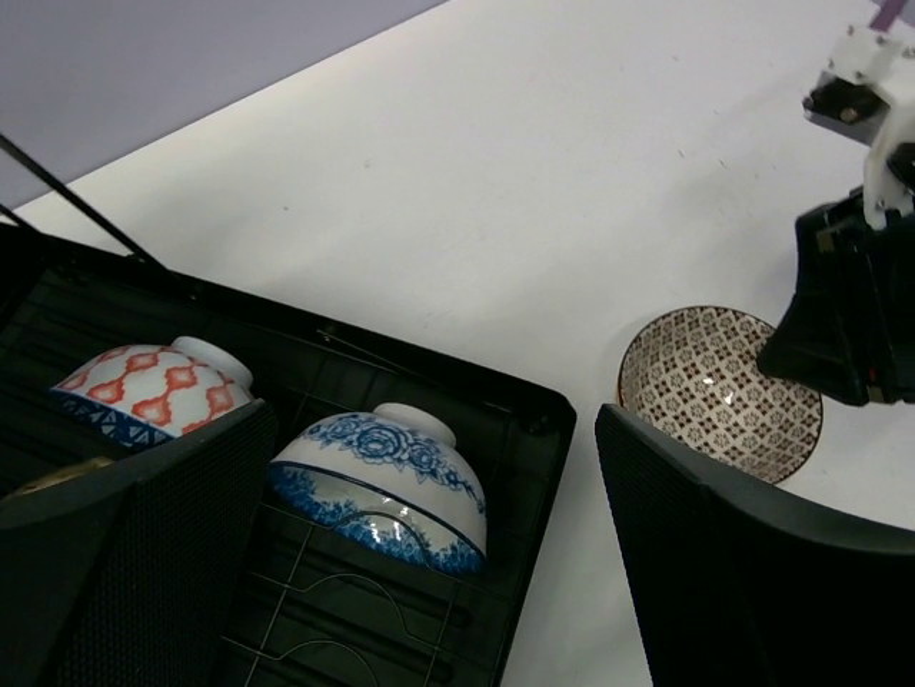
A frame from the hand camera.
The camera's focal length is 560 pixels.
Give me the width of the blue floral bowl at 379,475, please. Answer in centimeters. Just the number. 9.4
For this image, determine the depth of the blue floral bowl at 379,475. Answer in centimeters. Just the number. 23.3
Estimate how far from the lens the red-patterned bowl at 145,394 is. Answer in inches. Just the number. 10.1
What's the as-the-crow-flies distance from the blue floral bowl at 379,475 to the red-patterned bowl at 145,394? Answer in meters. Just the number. 0.119
